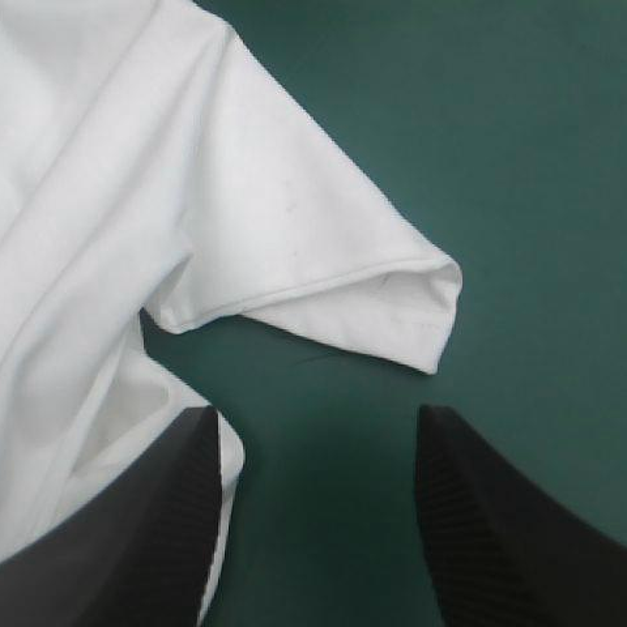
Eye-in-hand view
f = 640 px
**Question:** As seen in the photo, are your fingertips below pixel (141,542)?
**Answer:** no

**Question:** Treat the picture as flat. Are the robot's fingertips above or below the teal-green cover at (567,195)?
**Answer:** below

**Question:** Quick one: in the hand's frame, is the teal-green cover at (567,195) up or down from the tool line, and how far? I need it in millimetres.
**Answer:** up: 20 mm

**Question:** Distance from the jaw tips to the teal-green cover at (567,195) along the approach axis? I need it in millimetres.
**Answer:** ~126 mm

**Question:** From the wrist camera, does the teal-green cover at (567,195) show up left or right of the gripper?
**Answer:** right

